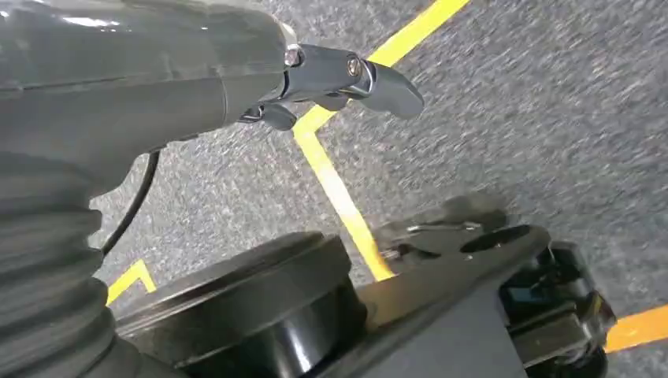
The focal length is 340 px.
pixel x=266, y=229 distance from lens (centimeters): 77.4
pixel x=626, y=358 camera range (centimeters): 51.6
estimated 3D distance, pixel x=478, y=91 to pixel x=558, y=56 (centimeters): 11.9
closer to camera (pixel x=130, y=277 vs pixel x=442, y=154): pixel x=442, y=154
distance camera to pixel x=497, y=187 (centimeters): 56.0
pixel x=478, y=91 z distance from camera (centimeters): 55.3
